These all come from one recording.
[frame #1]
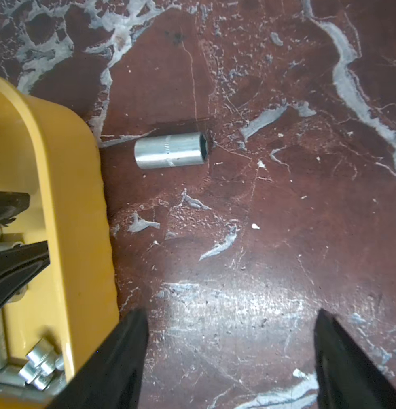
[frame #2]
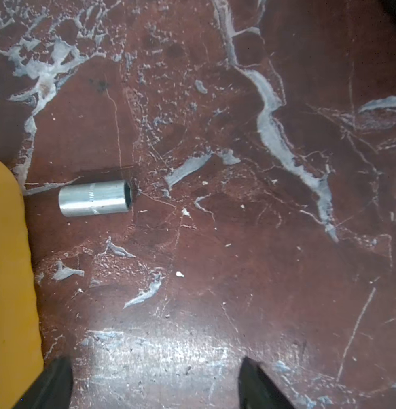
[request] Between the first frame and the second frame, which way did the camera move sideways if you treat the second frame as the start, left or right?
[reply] left
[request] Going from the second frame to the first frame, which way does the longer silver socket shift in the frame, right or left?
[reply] right
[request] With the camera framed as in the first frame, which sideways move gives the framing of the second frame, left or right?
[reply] right
